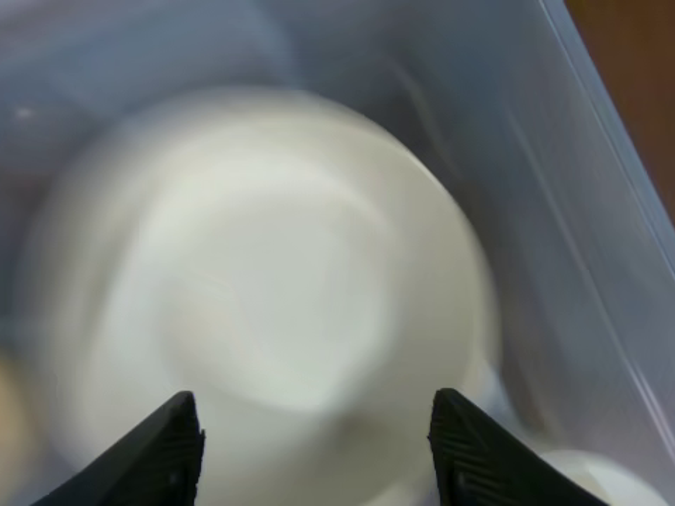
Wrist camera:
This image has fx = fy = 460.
The picture puts the surface at column 87, row 79 at a depth of 0.20 meters.
The surface at column 502, row 259 appears at a camera distance of 0.28 meters.
The distance of the surface at column 145, row 487 from the surface at column 647, row 204 is about 0.31 meters.
